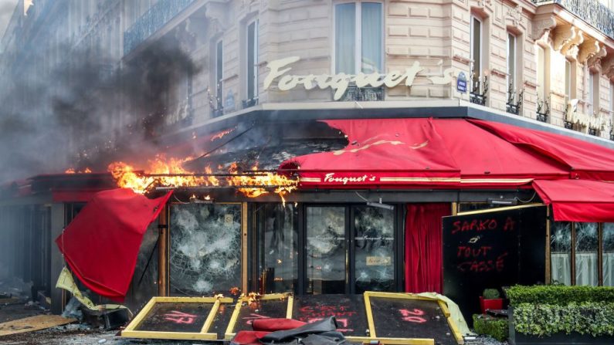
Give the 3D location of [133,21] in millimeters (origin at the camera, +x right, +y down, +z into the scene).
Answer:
(-6329, -5485, 23453)

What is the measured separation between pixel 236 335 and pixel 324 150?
4.93 meters

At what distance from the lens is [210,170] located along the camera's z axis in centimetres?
1226

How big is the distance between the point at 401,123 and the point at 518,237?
3.31m

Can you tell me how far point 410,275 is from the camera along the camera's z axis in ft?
39.1

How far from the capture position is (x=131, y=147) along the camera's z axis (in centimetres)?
1691

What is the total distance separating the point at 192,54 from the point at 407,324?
11.5 meters

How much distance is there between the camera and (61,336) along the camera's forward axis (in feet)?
34.8

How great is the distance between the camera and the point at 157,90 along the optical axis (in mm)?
19312

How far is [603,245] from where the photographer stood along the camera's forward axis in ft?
40.3

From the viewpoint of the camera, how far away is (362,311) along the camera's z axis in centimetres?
980

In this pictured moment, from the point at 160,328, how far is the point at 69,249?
9.81ft

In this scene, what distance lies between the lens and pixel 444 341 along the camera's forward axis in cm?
900

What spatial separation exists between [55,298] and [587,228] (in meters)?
10.3

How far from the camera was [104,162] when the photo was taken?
15.9m

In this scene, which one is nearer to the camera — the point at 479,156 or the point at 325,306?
the point at 325,306

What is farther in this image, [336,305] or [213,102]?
[213,102]

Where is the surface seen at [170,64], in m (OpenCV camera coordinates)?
(-4.00, -3.16, 18.83)

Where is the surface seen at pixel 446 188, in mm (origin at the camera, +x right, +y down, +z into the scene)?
(2451, 284, 11289)

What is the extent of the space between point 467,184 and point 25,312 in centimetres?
946

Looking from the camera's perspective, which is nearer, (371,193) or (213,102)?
(371,193)

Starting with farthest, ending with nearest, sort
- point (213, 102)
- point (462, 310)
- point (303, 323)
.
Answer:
point (213, 102)
point (462, 310)
point (303, 323)

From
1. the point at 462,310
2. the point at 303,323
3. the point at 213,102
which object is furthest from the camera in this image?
the point at 213,102
